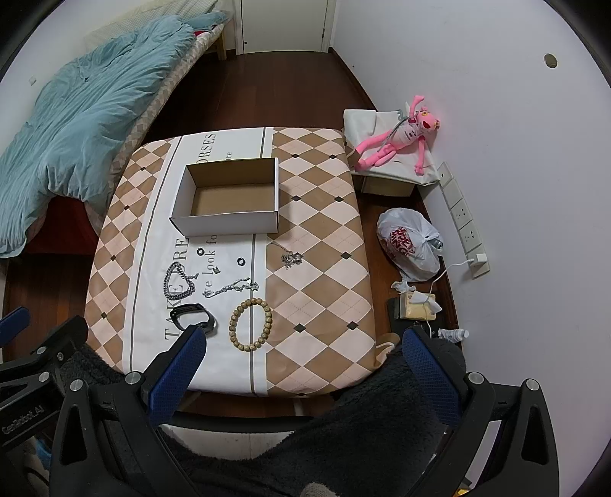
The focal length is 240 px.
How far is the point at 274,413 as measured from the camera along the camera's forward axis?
0.671 m

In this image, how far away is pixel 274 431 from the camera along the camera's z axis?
31.3 centimetres

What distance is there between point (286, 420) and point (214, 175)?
1.543 ft

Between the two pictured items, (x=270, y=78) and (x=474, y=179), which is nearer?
(x=474, y=179)

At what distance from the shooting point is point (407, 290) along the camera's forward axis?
825 millimetres

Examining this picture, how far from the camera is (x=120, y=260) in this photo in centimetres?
37.0

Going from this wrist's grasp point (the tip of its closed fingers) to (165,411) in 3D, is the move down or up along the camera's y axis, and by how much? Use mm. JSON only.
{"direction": "down", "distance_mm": 19}

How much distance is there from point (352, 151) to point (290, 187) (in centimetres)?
30.3

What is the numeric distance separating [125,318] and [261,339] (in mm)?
262

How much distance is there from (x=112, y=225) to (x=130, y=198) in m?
0.077

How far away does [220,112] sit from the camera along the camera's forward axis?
119.9cm

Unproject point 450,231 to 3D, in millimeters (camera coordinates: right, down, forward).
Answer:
(555, -107, 765)

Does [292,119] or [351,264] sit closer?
[351,264]

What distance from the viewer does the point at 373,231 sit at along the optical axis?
946 mm

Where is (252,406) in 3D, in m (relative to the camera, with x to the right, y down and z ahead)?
(-0.173, 0.496, 0.676)

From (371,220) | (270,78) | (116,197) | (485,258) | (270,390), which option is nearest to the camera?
(270,390)

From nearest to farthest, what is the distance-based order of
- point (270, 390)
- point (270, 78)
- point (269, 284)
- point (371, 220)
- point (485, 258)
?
point (270, 390), point (269, 284), point (485, 258), point (371, 220), point (270, 78)

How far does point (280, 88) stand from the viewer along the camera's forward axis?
1343mm

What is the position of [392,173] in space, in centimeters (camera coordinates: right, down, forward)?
(34.3, -33.3, 82.1)

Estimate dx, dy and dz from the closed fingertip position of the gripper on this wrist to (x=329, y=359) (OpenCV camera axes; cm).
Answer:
(3.9, 11.9, 21.2)

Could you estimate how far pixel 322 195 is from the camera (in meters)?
0.451

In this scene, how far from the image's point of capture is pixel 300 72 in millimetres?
1474

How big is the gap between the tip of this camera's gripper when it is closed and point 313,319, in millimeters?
241

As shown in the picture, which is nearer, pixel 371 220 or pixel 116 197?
pixel 116 197

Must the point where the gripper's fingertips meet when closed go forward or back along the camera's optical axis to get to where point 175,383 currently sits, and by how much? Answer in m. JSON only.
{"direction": "back", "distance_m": 0.055}

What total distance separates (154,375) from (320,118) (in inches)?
57.42

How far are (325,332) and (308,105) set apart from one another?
1422 mm
